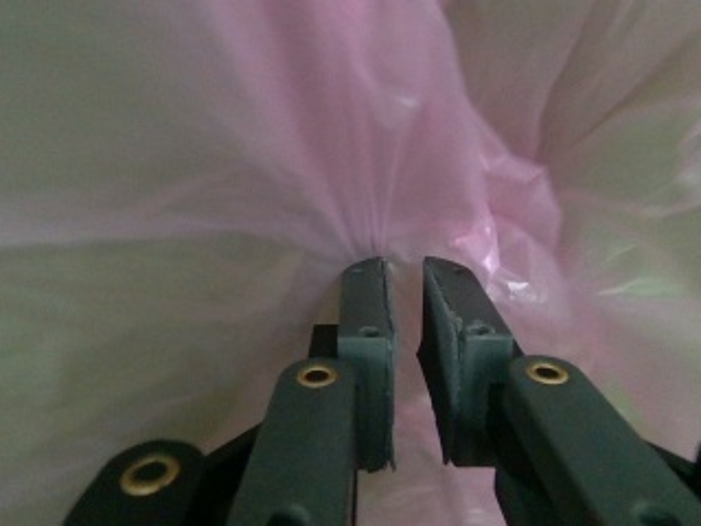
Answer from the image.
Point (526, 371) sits 6.8 centimetres from the camera.
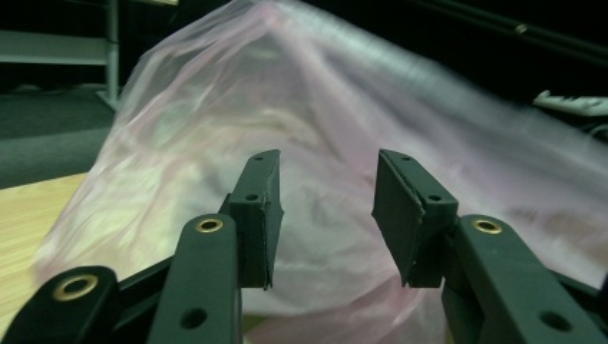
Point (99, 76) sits 206.3 centimetres from the camera.
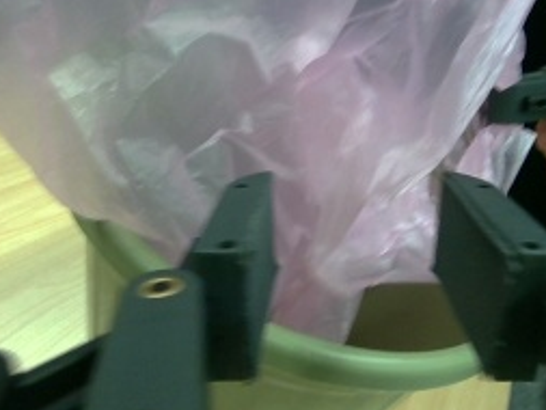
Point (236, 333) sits 8.8 centimetres from the camera.
